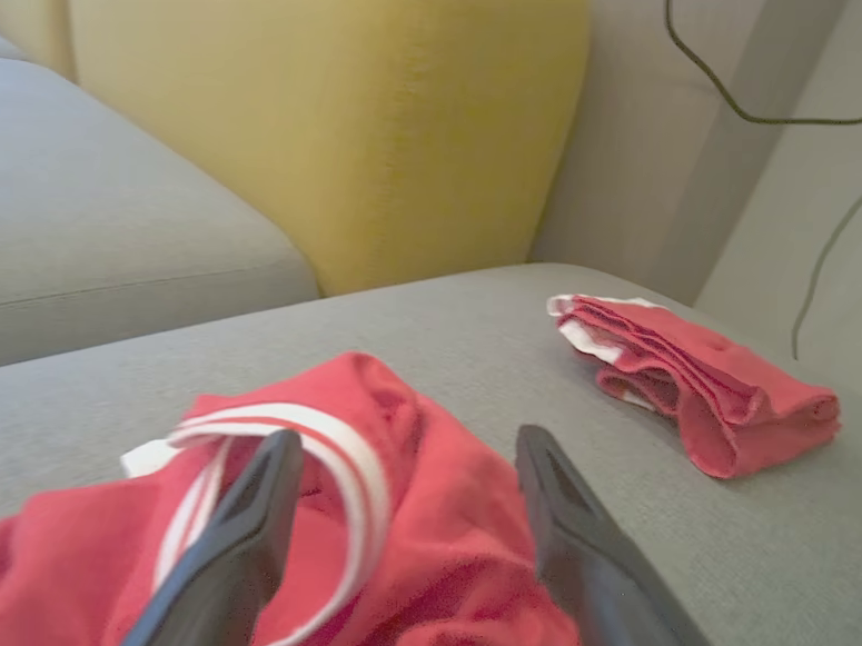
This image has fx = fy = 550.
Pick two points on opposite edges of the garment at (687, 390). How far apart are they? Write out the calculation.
Physical span: about 17.0 cm
Endpoints: (557, 324), (806, 451)
Span in the image = sqrt((806 - 557)^2 + (451 - 324)^2) = 280 px
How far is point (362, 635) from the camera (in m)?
0.104
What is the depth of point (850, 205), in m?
0.663
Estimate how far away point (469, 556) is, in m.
0.107
